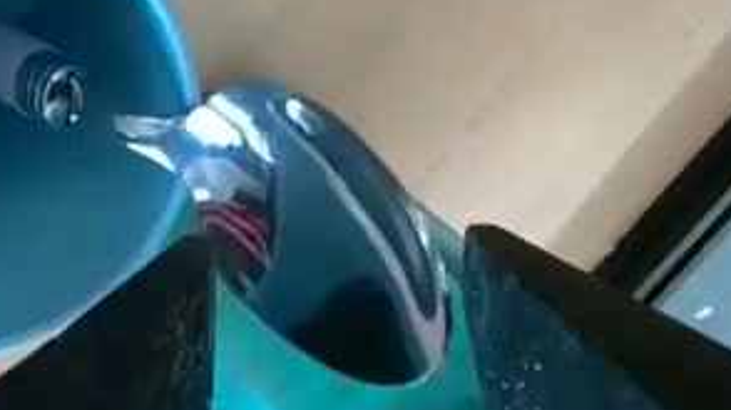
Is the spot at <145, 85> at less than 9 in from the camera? yes
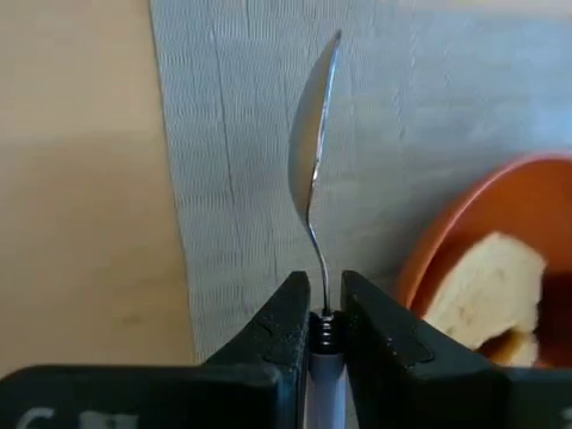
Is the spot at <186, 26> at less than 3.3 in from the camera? no
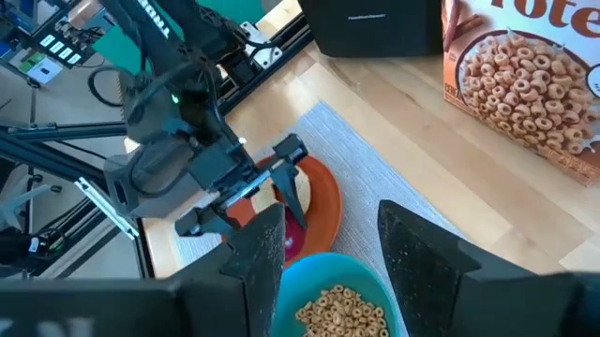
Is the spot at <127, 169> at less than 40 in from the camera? yes
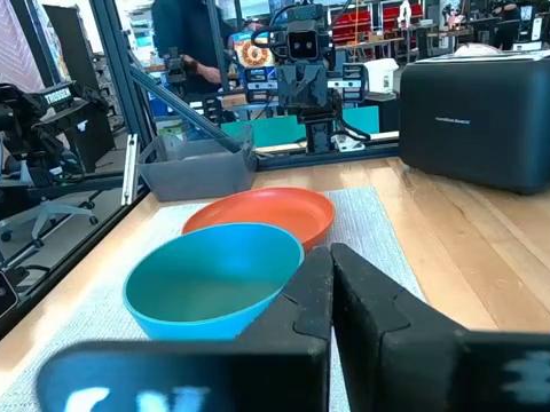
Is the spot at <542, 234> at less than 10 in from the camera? no
